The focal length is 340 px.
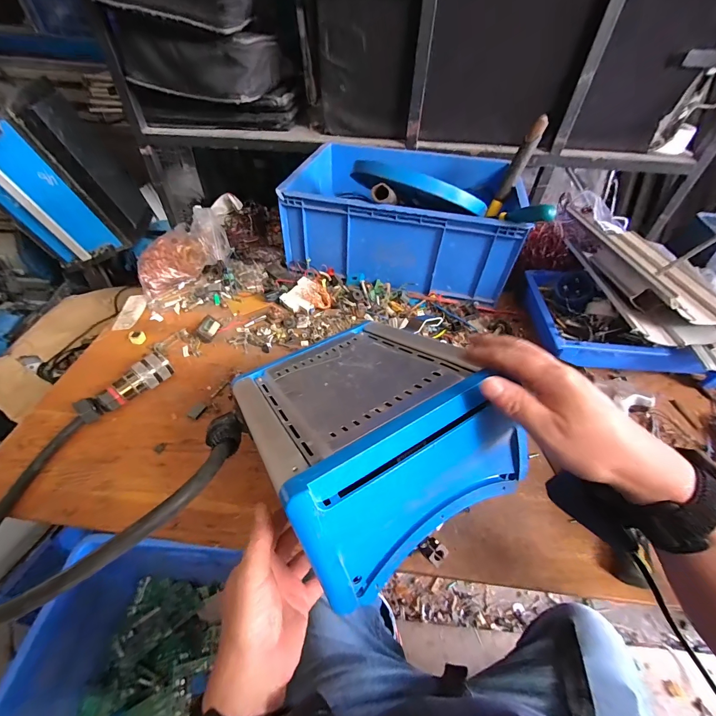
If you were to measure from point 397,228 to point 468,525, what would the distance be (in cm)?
50.6

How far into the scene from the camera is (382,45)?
0.738 meters

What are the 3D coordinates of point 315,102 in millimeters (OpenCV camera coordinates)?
(-120, -727, 951)

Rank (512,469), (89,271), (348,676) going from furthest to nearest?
(89,271) > (348,676) > (512,469)

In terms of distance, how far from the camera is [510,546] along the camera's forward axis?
42.1cm

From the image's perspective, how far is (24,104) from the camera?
32.81 inches

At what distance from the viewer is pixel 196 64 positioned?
747mm

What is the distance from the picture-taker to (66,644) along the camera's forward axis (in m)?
0.658

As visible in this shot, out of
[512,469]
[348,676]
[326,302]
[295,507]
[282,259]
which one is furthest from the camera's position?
[282,259]

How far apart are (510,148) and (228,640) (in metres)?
1.017

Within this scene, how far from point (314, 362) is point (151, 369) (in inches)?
11.46

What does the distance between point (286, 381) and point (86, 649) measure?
0.804 m

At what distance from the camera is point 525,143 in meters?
0.652

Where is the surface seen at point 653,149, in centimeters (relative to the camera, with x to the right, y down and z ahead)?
(73.9, -52.4, 84.6)

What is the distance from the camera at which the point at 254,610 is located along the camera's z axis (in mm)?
251

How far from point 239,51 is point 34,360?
98.2cm

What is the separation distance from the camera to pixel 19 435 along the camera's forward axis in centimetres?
48.7

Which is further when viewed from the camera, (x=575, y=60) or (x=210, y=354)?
(x=575, y=60)

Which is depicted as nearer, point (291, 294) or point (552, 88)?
point (291, 294)

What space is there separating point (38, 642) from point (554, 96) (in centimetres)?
150.7

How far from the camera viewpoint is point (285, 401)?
36.2 centimetres

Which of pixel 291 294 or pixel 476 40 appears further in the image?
pixel 476 40

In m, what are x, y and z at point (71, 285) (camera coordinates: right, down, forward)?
(-0.997, -0.253, 1.169)
